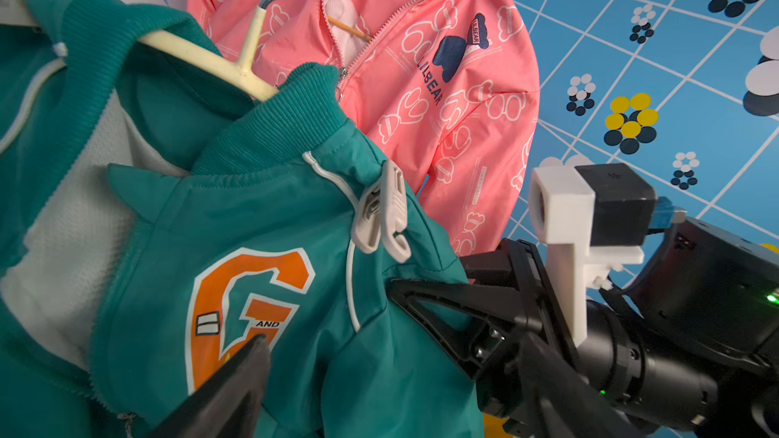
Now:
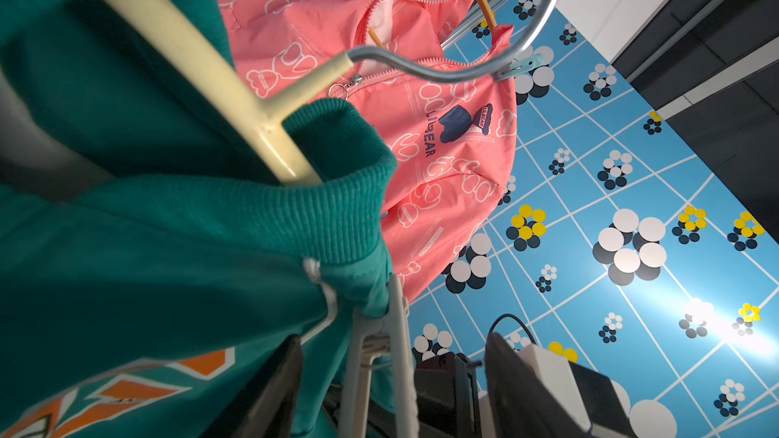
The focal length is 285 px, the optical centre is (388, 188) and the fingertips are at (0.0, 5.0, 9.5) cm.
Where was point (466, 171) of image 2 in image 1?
[486, 97]
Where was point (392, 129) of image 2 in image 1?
[392, 97]
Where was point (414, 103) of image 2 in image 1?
[403, 61]
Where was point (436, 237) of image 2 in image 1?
[482, 178]
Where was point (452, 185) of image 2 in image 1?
[477, 118]
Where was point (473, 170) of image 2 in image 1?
[491, 91]
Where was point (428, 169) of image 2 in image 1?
[441, 115]
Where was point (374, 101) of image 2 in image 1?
[366, 82]
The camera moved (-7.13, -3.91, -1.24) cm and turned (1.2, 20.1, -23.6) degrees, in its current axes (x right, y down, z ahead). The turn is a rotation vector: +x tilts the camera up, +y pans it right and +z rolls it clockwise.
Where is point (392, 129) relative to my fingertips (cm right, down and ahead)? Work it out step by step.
In image 1: (392, 97)
Lens distortion: small
Without the rotation = (392, 97) rotated by (-1.2, -20.1, 23.6) degrees = (329, 89)
Disparity in x = 329 − 392 = -63 px
Pixels from centre = 329 − 388 = -59 px
Depth = (focal length × move right − pixels from centre × move ahead) ÷ disparity = (285 × (-7.13) − (-59) × (-1.24)) ÷ (-63) = (-2032.05 − 73.16) ÷ (-63) = -2105.21 ÷ (-63) = 33.4 cm
Right of the camera ≈ 0.5 cm
Down from the camera ≈ -6.5 cm
Offset = (right, down, depth) − fingertips = (0.5, -6.5, 33.4) − (0.0, 5.0, 9.5) = (0.5, -11.5, 23.9) cm
Between the fingers? no
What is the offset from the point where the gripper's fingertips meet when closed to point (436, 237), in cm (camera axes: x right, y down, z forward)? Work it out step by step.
In image 1: (482, 178)
Lens distortion: small
Without the rotation = (482, 178) rotated by (-1.2, -20.1, 23.6) degrees = (377, 201)
Disparity in x = 377 − 436 = -59 px
Pixels from centre = 377 − 388 = -11 px
Depth = (focal length × move right − pixels from centre × move ahead) ÷ disparity = (285 × (-7.13) − (-11) × (-1.24)) ÷ (-59) = (-2032.05 − 13.64) ÷ (-59) = -2045.69 ÷ (-59) = 34.7 cm
Right of the camera ≈ 5.8 cm
Down from the camera ≈ 5.6 cm
Offset = (right, down, depth) − fingertips = (5.8, 5.6, 34.7) − (0.0, 5.0, 9.5) = (5.8, 0.6, 25.2) cm
Between the fingers? no
